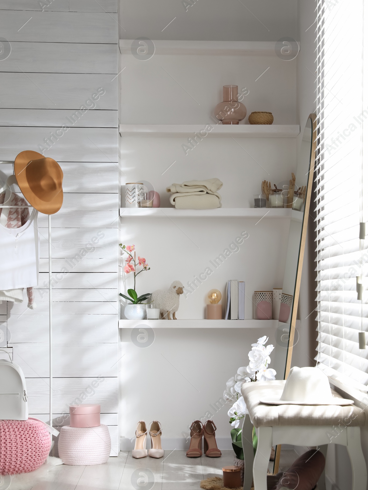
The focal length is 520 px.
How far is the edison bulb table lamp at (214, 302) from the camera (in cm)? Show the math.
Edges: (213, 289), (214, 319)
Real size ≈ 19.8 cm
Size in the image = √((214 - 213)² + (319 - 289)²) = 30 px
Distance = focal length · real size / size in the image = 520 · 19.8 / 30 = 343.2 cm
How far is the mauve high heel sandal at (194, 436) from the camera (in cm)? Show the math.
Edges: (195, 420), (194, 457)
Real size ≈ 22.8 cm
Size in the image = √((195 - 194)² + (457 - 420)²) = 37 px
Distance = focal length · real size / size in the image = 520 · 22.8 / 37 = 320.4 cm
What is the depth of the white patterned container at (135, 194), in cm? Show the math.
Edges: (134, 182), (134, 207)
Real size ≈ 16.0 cm
Size in the image = 207 - 182 = 25 px
Distance = focal length · real size / size in the image = 520 · 16.0 / 25 = 332.8 cm
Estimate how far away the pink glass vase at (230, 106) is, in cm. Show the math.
Edges: (230, 84), (230, 124)
Real size ≈ 25.5 cm
Size in the image = 124 - 84 = 40 px
Distance = focal length · real size / size in the image = 520 · 25.5 / 40 = 331.5 cm
